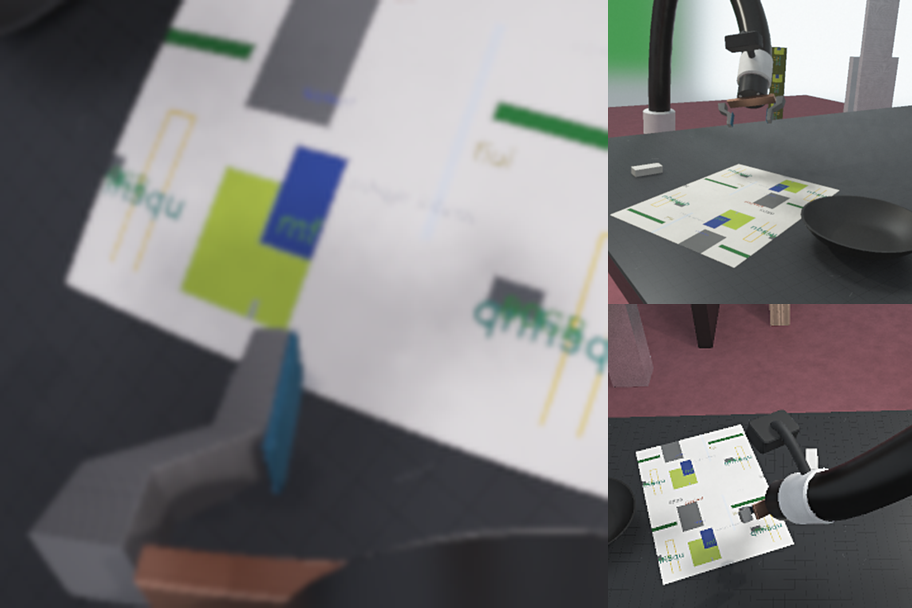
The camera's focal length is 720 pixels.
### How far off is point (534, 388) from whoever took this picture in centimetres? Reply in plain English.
20.5 centimeters, roughly.

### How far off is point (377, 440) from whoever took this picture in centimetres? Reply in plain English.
22.1 centimeters, roughly.

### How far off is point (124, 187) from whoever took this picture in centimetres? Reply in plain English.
26.8 centimeters, roughly.

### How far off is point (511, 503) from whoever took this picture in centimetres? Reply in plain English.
20.3 centimeters, roughly.

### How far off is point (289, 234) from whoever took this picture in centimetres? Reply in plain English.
24.0 centimeters, roughly.

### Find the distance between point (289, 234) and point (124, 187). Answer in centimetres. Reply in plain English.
~7.4 centimeters

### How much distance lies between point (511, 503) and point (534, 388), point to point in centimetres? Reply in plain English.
Best guess: 3.6 centimeters.

